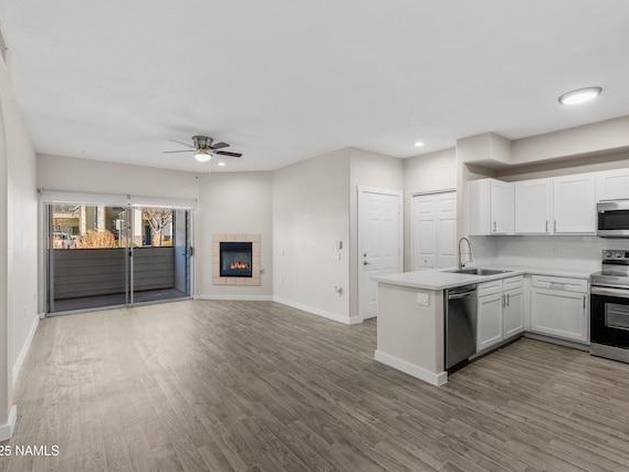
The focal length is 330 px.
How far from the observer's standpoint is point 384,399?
9.18 feet

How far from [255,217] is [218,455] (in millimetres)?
5432

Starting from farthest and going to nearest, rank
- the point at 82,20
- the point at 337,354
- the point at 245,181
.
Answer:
1. the point at 245,181
2. the point at 337,354
3. the point at 82,20

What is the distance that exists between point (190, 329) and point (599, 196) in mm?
5698

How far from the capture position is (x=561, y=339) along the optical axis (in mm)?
4019

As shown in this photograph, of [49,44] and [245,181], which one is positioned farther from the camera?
[245,181]

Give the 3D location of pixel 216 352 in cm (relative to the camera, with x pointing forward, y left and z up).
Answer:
(399, 117, -139)

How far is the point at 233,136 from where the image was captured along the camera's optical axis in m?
4.75

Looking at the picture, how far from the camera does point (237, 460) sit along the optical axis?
209 centimetres

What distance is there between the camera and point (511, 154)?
15.5 ft

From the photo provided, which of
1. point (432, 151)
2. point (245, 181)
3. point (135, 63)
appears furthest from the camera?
point (245, 181)

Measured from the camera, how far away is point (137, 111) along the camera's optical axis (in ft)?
12.3

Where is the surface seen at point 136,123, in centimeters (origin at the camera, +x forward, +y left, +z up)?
(415, 219, 139)

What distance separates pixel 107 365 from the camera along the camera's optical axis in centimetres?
367

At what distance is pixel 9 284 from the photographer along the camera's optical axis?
252 cm

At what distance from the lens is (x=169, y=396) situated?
294cm

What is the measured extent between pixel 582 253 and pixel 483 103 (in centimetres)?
257

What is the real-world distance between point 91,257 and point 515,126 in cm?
811

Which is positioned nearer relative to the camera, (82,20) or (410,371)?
(82,20)

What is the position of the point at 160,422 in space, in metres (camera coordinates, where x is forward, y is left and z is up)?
(2.53, 1.15, -1.41)

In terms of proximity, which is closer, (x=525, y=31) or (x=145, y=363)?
(x=525, y=31)

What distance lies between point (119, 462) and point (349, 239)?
3.83 metres

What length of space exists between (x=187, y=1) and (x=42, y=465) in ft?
9.69
